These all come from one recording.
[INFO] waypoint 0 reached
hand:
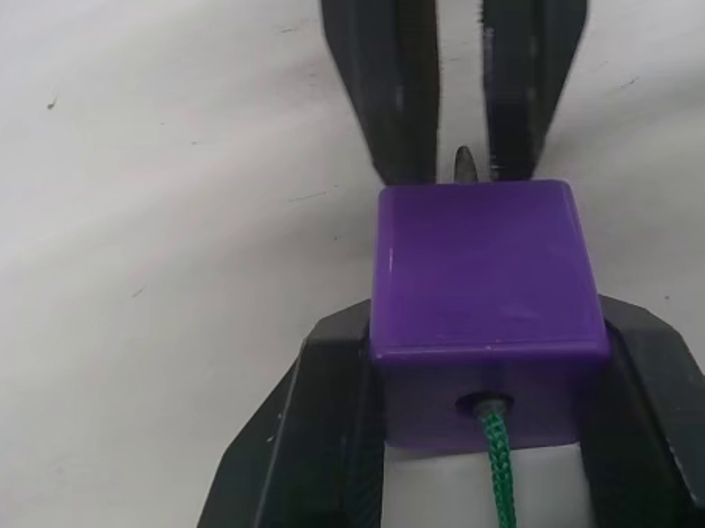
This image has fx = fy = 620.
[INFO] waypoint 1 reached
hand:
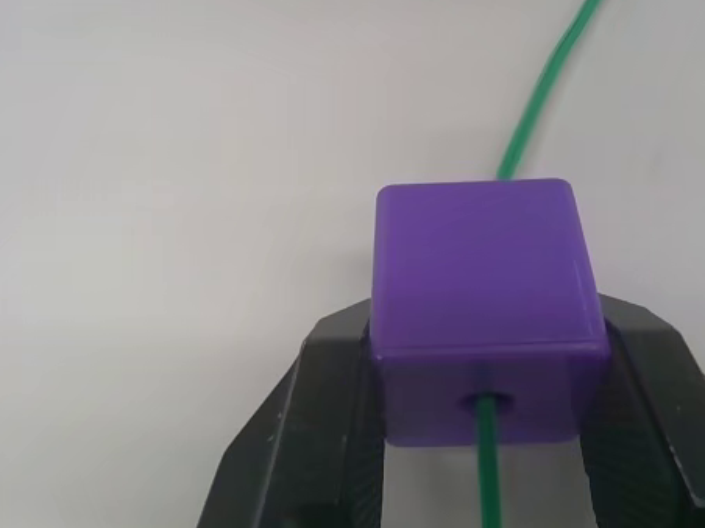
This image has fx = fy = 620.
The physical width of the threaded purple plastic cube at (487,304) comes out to 1.1 inches.
